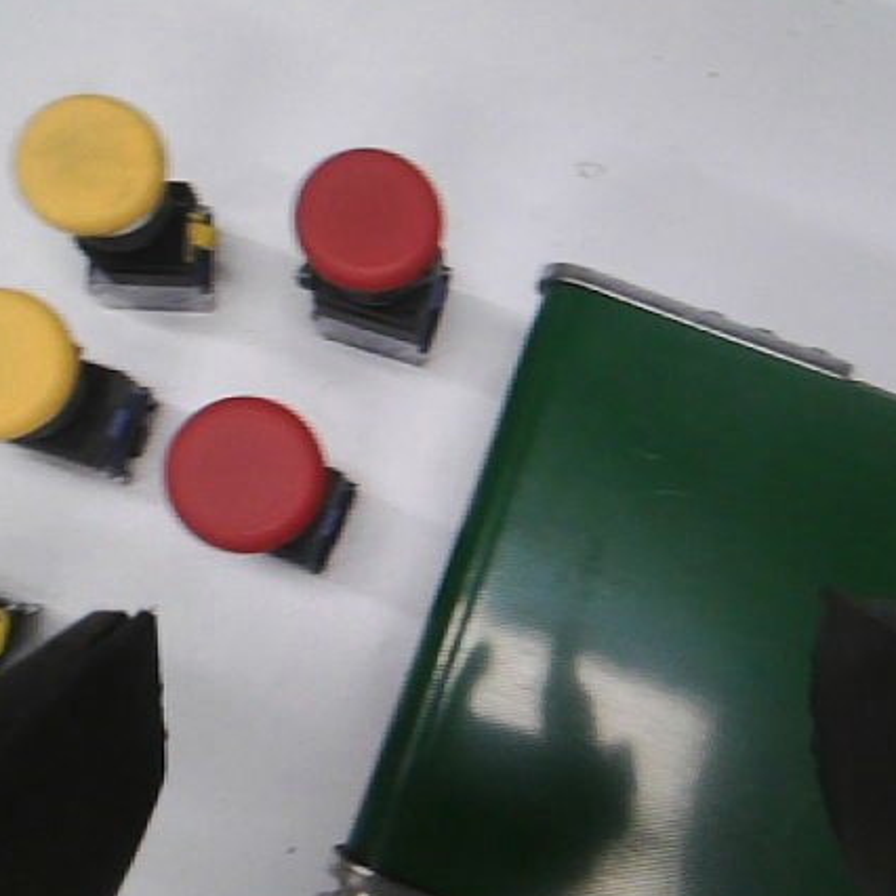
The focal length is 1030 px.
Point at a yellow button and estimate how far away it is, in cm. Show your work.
Location: (89, 154)
Edge pixels: (17, 165), (165, 165)
Apparent size = 165 - 17 = 148 px
Actual size ~ 3.6 cm
Distance = focal length * actual size / apparent size = 1030 * 3.6 / 148 = 25.1 cm
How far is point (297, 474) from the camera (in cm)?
24.4
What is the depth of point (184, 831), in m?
0.30
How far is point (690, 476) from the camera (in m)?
0.25
